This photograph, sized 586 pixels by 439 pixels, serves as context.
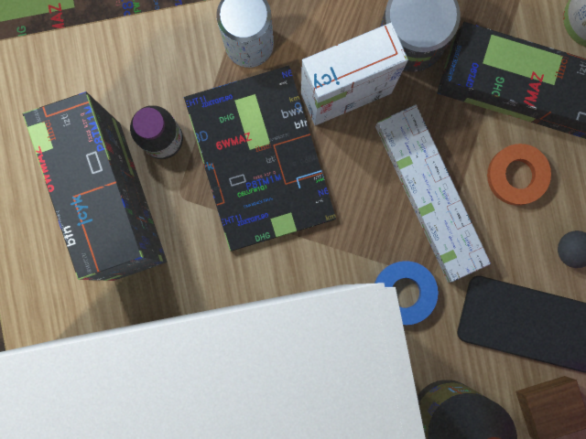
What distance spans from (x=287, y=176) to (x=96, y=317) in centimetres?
25.5

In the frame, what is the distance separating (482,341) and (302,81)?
33.4 cm

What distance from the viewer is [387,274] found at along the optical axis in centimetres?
118.3

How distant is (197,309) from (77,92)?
0.268m

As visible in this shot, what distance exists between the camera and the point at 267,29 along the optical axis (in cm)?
109.2

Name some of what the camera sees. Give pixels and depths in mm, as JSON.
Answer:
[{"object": "book", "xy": [259, 158], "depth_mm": 1192}]

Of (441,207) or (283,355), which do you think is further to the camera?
(441,207)

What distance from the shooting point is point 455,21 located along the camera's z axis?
1107mm

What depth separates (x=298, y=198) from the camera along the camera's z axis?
1.189m

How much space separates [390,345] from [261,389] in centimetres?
7.6

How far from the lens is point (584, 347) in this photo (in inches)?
46.84

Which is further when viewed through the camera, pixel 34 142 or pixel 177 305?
pixel 177 305

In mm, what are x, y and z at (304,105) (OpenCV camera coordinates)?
(12, -123, 1213)

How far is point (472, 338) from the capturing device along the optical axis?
1.190 m

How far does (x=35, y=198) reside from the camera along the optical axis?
1208 mm

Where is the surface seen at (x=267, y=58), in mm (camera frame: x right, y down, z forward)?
(-27, -174, 1208)

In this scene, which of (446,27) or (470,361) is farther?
(470,361)

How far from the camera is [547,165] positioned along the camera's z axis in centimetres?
119.0
